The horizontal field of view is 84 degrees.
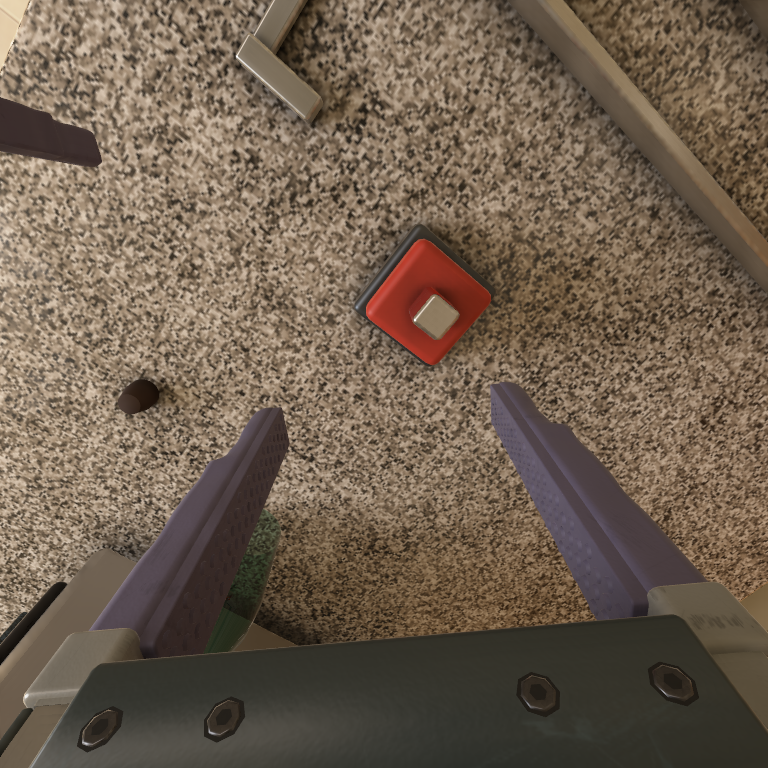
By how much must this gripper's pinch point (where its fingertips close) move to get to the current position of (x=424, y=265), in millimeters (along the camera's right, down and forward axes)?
(29, -102, 152)

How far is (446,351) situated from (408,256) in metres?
0.082

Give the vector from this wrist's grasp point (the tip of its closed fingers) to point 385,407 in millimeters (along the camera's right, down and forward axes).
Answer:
(0, 11, 256)

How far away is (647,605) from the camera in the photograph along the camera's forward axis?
70 mm

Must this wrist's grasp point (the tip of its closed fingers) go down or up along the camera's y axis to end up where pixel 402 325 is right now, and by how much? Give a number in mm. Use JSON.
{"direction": "up", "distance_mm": 59}

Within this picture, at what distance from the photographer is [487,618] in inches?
21.00

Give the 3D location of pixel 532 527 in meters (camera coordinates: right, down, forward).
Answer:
(0.169, 0.163, 0.483)

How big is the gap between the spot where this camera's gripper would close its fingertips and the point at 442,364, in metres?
0.249

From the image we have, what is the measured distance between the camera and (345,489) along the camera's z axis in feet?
1.503

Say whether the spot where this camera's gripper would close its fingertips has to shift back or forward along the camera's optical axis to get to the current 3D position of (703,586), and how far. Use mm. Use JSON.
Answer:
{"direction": "back", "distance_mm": 99}

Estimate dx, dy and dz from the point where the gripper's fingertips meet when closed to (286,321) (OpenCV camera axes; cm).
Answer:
(-9.1, -7.0, 22.2)

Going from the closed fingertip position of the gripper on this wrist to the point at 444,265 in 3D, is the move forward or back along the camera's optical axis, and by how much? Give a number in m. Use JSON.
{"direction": "forward", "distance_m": 0.153}

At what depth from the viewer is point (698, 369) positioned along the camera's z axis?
16.40 inches

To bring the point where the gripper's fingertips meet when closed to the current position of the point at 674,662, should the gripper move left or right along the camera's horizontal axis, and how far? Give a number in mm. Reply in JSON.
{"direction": "right", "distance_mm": 33}

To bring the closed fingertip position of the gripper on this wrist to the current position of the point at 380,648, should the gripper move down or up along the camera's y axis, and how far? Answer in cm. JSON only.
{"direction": "down", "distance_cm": 2.3}

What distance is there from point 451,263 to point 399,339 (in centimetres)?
7.1

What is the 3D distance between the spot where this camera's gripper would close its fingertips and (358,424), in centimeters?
26.5

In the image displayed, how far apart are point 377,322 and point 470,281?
0.258 feet

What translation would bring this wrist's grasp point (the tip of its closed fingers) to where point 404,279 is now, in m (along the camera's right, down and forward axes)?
(0.014, -0.092, 0.156)

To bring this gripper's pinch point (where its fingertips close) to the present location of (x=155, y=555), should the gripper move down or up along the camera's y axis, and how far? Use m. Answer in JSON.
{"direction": "down", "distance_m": 0.026}
